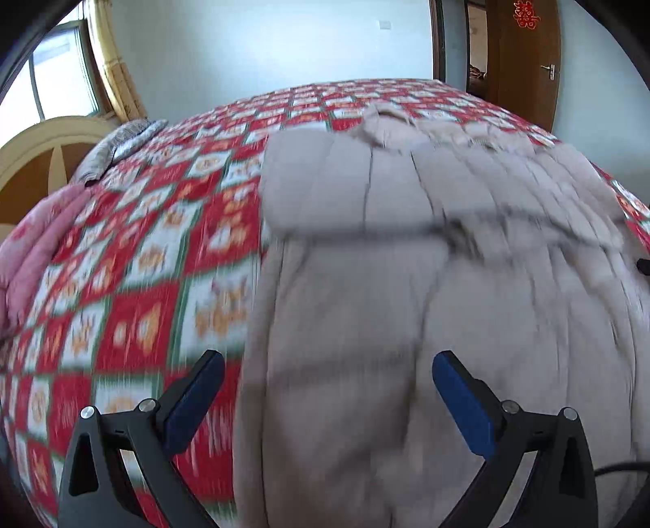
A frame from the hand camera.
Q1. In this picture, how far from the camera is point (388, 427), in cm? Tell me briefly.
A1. The distance between the lens and point (388, 427) is 9.7 centimeters.

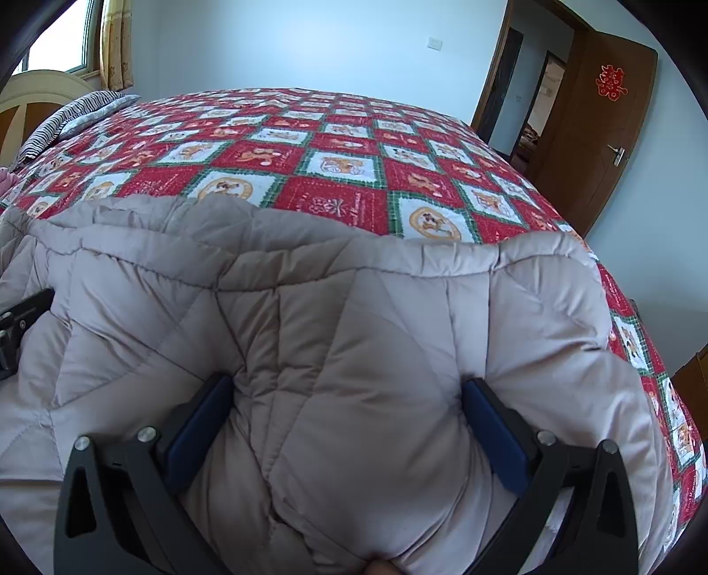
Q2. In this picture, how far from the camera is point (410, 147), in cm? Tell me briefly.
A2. The distance between the lens and point (410, 147) is 38.9 centimeters.

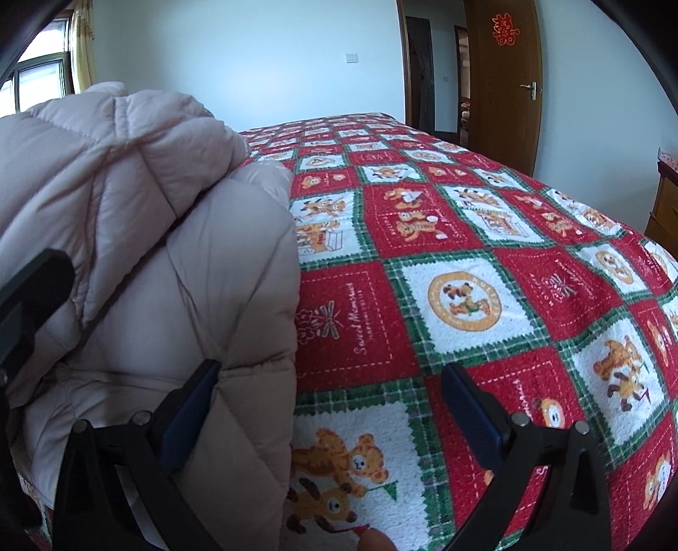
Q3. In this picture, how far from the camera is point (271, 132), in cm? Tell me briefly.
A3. The distance between the lens and point (271, 132) is 87.6 centimeters.

